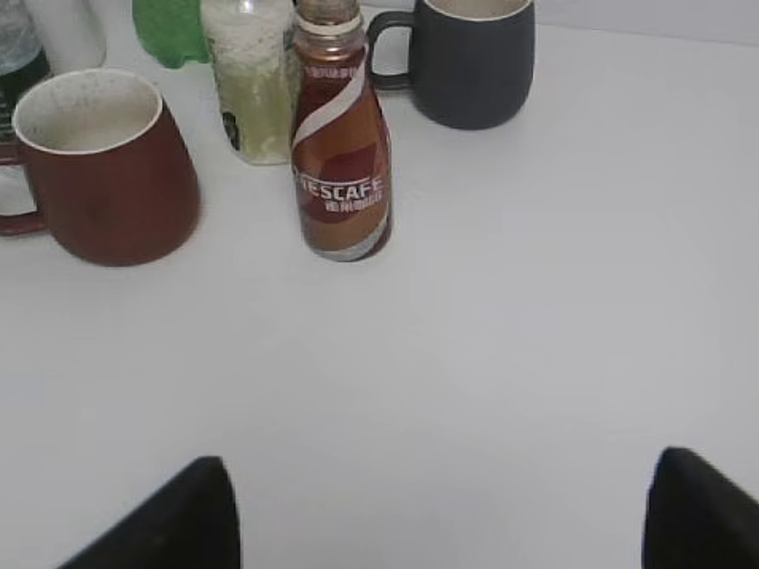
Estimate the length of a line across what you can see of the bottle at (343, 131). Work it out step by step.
True size ≈ 5.0 cm
Endpoints: (295, 131), (387, 131)
Apparent size = 387 - 295 = 92 px
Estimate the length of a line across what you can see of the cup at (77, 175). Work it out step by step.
True size ≈ 10.4 cm
Endpoints: (46, 82), (107, 264)
Apparent size = sqrt((107 - 46)^2 + (264 - 82)^2) = 192 px
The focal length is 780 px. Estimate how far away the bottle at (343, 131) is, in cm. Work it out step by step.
Depth = focal length * true size / apparent size = 780 * 5.0 / 92 = 42.4 cm
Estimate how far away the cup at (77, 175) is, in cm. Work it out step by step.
Depth = focal length * true size / apparent size = 780 * 10.4 / 192 = 42.2 cm
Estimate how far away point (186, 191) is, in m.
0.462
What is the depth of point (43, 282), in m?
0.457
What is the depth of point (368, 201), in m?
0.446
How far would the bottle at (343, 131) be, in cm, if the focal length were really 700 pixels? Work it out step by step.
Depth = focal length * true size / apparent size = 700 * 5.0 / 92 = 38.0 cm
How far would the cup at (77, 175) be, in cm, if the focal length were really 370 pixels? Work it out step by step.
Depth = focal length * true size / apparent size = 370 * 10.4 / 192 = 20.0 cm
